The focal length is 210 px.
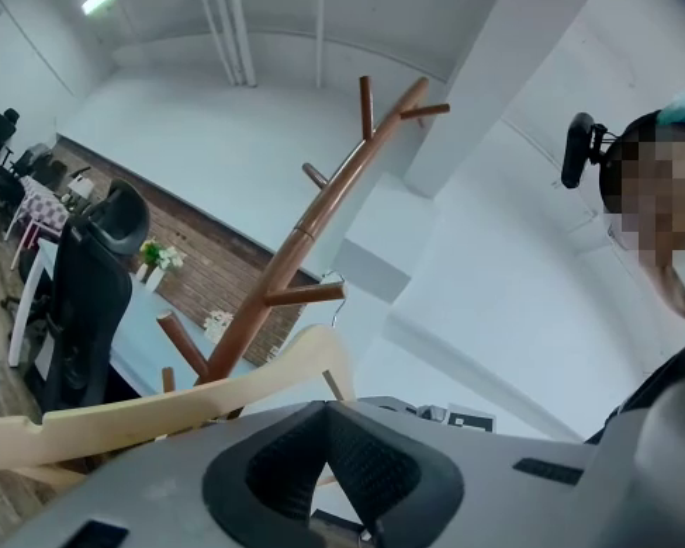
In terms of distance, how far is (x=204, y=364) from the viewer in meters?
0.182

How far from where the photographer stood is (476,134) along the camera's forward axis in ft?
2.516

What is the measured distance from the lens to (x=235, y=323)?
207 mm

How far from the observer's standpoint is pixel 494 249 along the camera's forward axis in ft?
4.462

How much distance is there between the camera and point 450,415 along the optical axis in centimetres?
21.0

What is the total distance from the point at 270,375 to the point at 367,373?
107.8 centimetres

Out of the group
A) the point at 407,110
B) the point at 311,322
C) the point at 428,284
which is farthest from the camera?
the point at 428,284

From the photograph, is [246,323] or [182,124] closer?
[246,323]

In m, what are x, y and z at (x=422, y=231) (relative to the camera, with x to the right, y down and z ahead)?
(0.441, -0.240, 1.149)

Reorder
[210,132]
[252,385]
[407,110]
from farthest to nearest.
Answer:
1. [210,132]
2. [407,110]
3. [252,385]

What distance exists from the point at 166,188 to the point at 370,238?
1552mm

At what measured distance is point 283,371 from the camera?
0.436 ft

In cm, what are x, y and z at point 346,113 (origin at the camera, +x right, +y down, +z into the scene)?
(6.2, -139.3, 163.5)

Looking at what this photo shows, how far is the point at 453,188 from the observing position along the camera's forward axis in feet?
4.694

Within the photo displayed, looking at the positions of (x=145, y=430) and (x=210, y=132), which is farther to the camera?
(x=210, y=132)

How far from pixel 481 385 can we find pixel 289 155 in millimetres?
2046

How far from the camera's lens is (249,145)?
143.7 cm

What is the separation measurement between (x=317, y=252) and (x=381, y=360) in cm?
72.9

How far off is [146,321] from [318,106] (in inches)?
80.65

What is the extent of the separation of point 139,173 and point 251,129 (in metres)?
1.038

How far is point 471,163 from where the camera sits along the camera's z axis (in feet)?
5.098

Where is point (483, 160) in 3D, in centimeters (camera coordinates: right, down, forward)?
(121.9, -99.4, 160.0)

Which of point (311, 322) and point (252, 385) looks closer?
point (252, 385)
